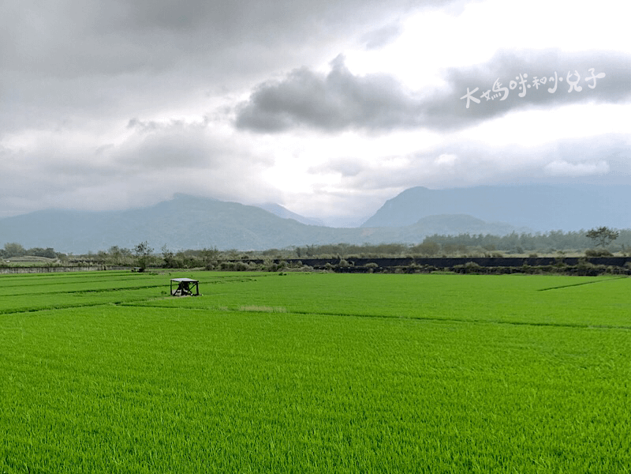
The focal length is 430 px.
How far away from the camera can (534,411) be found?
651 cm

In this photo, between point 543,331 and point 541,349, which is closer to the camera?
point 541,349

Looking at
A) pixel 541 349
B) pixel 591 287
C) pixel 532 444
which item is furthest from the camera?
pixel 591 287

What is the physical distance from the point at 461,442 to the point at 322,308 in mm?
16888

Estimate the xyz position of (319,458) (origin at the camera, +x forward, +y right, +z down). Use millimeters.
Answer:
(5016, 42, 2594)

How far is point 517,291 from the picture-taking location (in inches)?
1300

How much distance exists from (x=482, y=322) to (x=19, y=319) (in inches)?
762

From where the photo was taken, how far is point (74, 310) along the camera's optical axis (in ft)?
72.6

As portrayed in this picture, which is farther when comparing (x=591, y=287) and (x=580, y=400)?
(x=591, y=287)

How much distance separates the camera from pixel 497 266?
74812 mm

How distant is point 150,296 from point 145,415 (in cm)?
2569

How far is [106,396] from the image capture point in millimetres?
7418

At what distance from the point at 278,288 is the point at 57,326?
22172 mm

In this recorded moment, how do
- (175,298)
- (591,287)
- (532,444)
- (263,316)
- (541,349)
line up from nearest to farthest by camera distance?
1. (532,444)
2. (541,349)
3. (263,316)
4. (175,298)
5. (591,287)

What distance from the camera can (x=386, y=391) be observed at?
7.57 meters

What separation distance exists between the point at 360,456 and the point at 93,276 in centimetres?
6040

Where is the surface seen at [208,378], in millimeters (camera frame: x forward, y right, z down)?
(8477, -2118, 2805)

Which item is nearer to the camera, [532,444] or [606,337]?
[532,444]

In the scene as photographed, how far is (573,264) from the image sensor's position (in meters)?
70.9

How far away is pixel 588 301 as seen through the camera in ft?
83.7

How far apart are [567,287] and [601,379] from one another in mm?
34066

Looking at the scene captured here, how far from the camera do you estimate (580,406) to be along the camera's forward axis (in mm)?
6766

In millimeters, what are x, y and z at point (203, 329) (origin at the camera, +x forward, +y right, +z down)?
(15188, -3990, 3290)
